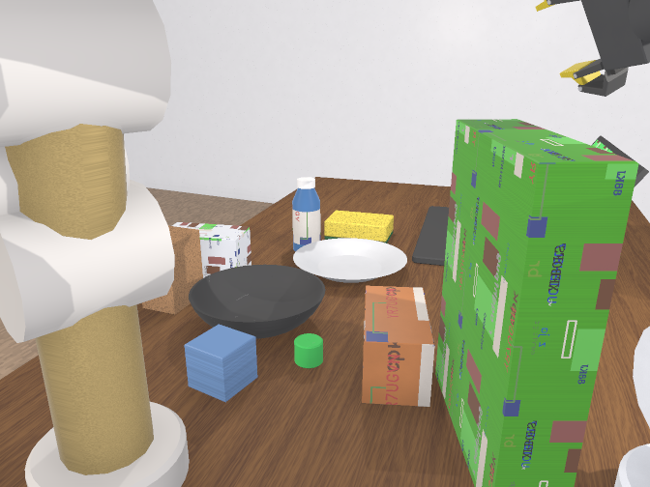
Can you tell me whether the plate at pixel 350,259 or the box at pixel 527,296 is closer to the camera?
box
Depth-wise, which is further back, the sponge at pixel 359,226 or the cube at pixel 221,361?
sponge
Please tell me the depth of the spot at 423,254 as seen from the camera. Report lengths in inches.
34.2
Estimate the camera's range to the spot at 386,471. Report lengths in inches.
17.3
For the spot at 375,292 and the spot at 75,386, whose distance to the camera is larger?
spot at 375,292
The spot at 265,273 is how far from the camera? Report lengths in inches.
29.0
